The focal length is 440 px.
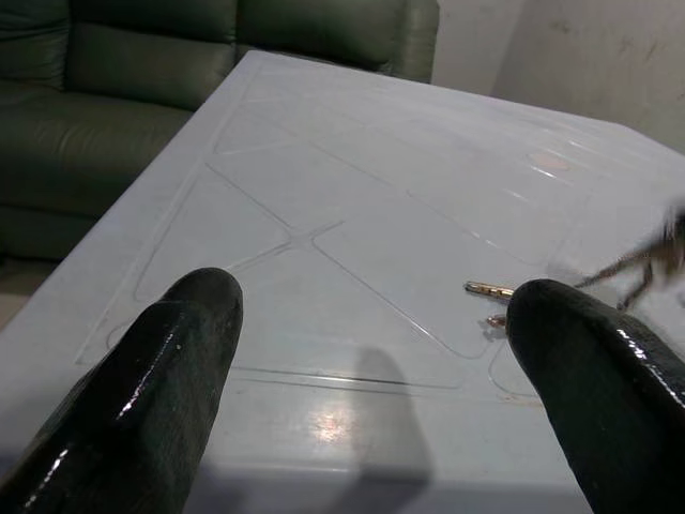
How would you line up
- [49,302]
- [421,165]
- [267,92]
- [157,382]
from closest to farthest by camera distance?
[157,382]
[49,302]
[421,165]
[267,92]

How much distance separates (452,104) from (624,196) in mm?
320

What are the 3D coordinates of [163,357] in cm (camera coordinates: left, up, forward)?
(2.8, -1.5, 6.6)

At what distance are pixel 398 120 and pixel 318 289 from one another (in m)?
0.373

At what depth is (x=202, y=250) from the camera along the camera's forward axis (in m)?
0.208

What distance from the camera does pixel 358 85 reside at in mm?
665

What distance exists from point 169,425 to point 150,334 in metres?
0.014

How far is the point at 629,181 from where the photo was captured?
499 mm

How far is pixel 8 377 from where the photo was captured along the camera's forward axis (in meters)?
0.129

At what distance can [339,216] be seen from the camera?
0.268 m

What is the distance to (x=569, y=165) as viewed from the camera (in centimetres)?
50.5

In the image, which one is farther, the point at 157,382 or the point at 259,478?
the point at 259,478

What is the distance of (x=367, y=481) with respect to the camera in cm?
12.8

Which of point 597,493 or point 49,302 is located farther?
point 49,302

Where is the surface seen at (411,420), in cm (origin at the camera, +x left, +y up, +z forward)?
(-2.2, -5.6, 14.8)

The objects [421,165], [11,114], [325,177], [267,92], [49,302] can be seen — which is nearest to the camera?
[49,302]

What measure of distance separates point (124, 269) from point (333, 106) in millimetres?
391

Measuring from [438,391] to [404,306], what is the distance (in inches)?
1.94

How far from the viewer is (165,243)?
206 millimetres

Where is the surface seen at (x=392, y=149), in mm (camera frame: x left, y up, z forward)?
(-43, 102, 416)

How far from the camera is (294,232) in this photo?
24.0cm

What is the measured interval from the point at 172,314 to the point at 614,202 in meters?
0.452

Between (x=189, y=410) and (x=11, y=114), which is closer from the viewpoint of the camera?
(x=189, y=410)
